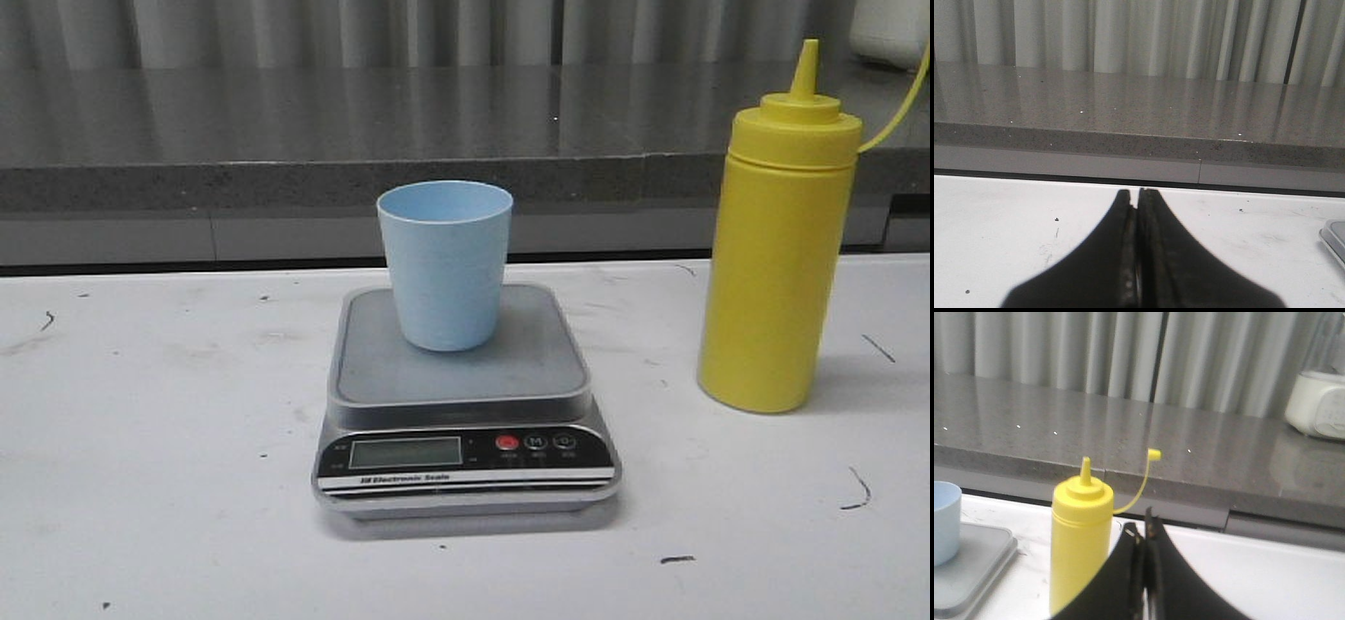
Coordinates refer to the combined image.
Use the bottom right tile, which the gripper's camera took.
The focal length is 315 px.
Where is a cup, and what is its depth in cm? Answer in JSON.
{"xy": [945, 520], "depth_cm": 34.4}
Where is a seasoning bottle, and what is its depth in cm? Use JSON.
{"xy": [1079, 544], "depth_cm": 31.5}
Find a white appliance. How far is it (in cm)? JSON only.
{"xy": [1317, 405], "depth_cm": 84.2}
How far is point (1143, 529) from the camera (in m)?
0.103
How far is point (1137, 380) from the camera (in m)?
1.110
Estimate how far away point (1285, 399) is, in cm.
107.4
